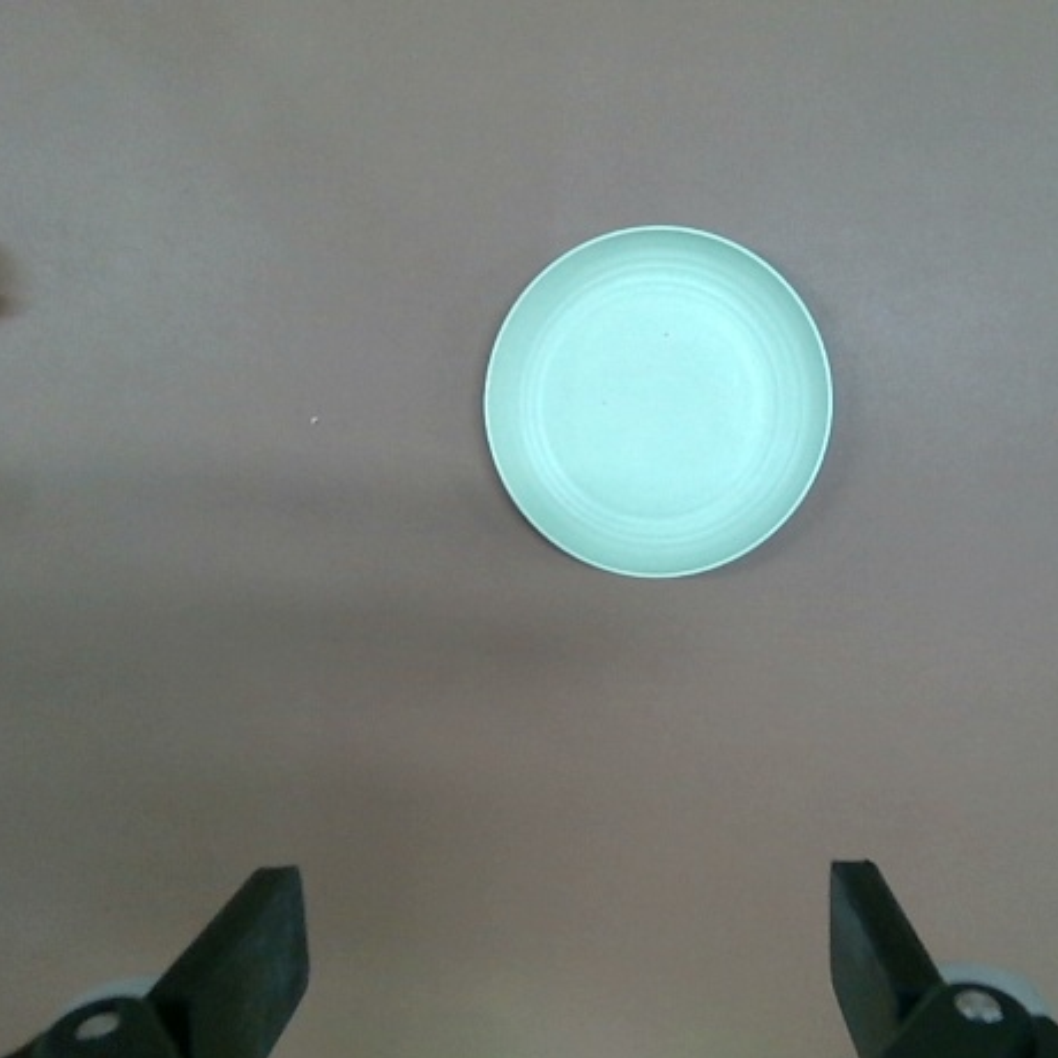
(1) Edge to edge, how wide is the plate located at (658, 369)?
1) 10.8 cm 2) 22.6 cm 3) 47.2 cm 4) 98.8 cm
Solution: 2)
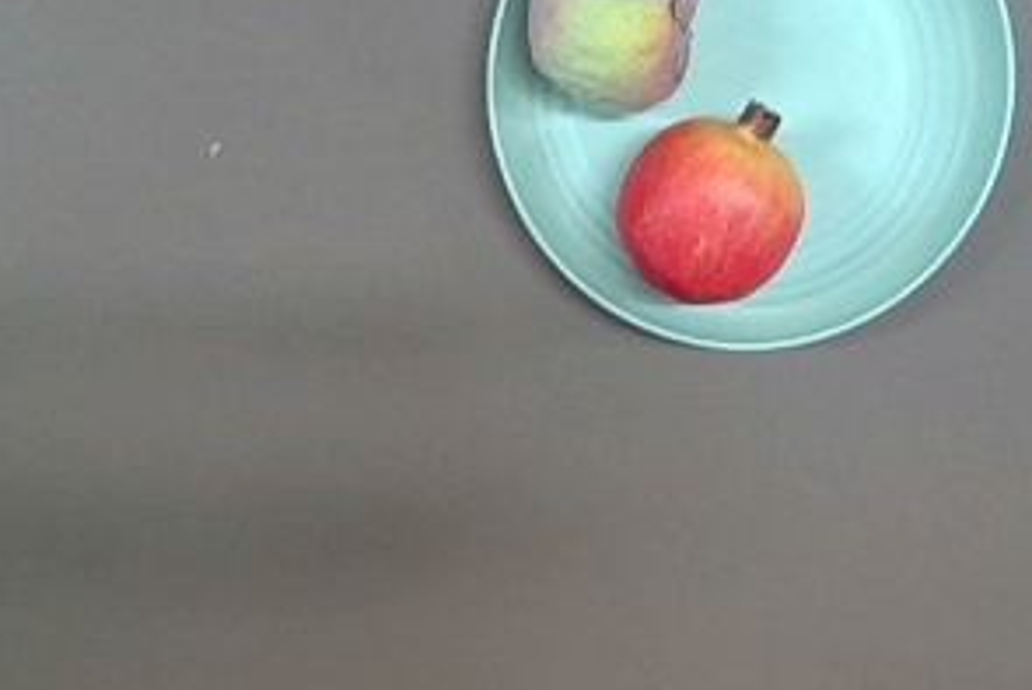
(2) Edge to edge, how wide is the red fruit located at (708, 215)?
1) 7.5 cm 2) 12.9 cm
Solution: 1)
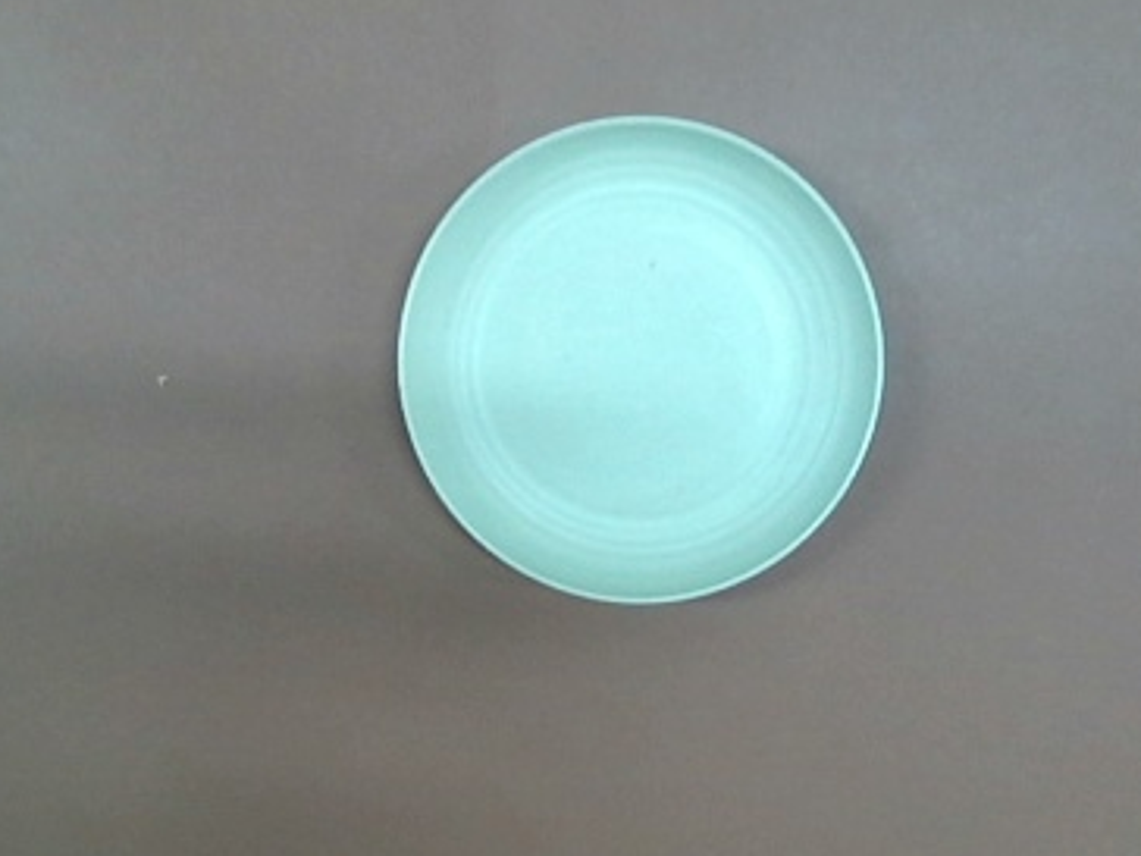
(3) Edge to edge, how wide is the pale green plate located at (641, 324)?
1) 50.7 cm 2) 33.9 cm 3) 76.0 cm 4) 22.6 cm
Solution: 4)
